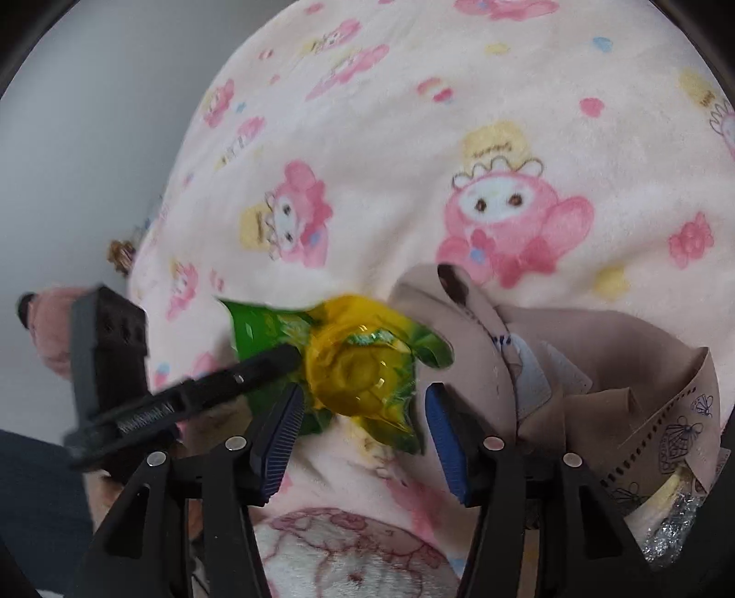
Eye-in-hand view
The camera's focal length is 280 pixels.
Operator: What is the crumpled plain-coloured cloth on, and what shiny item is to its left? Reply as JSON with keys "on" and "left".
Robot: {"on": "pale fabric with a pink cartoon print", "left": "yellow and green wrapper"}
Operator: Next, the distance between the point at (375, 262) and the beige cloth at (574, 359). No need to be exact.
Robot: Straight line: 118 mm.
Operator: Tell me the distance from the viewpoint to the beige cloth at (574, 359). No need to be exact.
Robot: Approximately 90 mm.
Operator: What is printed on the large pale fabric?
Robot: Pink cartoon characters
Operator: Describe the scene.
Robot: A black gripper reaches toward a shiny yellow and green wrapper lying on pale fabric with a pink cartoon print. A crumpled greyish-beige cloth lies to the right, with some clear crinkled plastic near the lower right corner. A plain grey surface is visible at the upper left.
